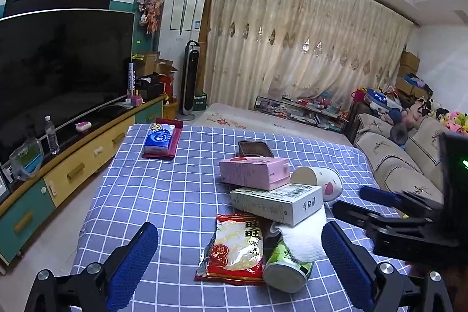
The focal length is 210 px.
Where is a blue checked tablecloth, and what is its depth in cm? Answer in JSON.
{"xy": [172, 203], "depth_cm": 30.4}
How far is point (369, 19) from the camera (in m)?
1.80
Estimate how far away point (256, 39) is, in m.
2.35
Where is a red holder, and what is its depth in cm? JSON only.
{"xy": [176, 139], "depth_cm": 44.0}
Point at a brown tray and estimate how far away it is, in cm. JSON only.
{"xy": [256, 149], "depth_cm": 43.8}
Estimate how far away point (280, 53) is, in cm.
244.2
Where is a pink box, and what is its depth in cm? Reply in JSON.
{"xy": [254, 173], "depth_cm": 29.3}
